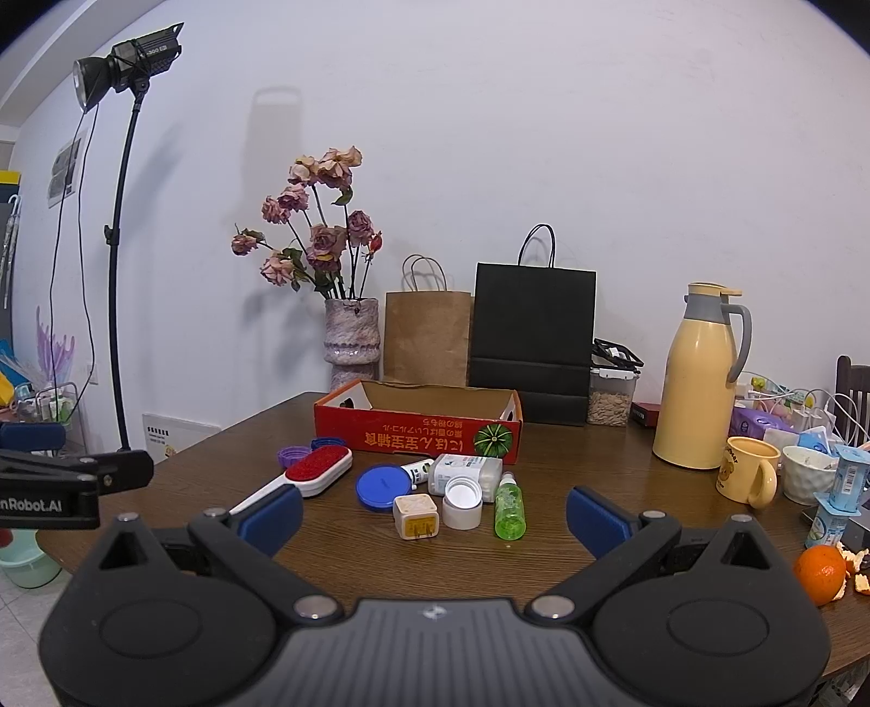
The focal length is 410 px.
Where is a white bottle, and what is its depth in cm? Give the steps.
Pixel: (484, 470)
Opposite edges: (428, 471), (498, 481)
Size in the image = √((498 - 428)² + (481 - 471)²) = 71 px
True size ≈ 8.6 cm
Depth = focal length × true size / size in the image = 410 × 8.6 / 71 = 49.7 cm
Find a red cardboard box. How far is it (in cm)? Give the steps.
Pixel: (376, 416)
Opposite edges: (313, 409), (521, 428)
Size in the image = √((521 - 313)² + (428 - 409)²) = 209 px
True size ≈ 32.5 cm
Depth = focal length × true size / size in the image = 410 × 32.5 / 209 = 63.8 cm
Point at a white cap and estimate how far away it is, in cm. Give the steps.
Pixel: (463, 494)
Opposite edges: (443, 501), (482, 504)
Size in the image = √((482 - 443)² + (504 - 501)²) = 39 px
True size ≈ 4.2 cm
Depth = focal length × true size / size in the image = 410 × 4.2 / 39 = 44.2 cm
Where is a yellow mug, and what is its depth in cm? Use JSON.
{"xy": [747, 472], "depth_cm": 43.9}
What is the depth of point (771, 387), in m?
0.746
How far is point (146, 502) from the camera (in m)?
0.406
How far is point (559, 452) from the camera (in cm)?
65.8
